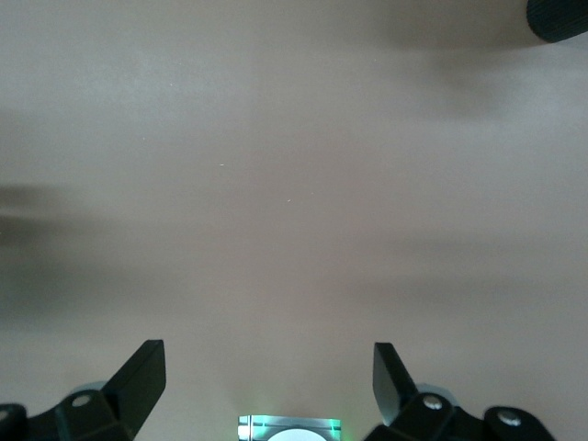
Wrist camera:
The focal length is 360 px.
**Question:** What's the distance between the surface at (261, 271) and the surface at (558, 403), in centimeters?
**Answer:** Around 61.2 centimeters.

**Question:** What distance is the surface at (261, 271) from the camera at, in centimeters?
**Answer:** That's 61.8 centimeters.

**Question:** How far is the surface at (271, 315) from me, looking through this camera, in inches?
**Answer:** Depth: 25.0 inches.

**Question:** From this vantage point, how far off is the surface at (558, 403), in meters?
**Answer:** It's 0.664 meters away.

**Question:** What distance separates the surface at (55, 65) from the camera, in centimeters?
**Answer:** 55.1 centimeters, roughly.

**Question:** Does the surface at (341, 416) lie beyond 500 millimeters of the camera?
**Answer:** Yes.

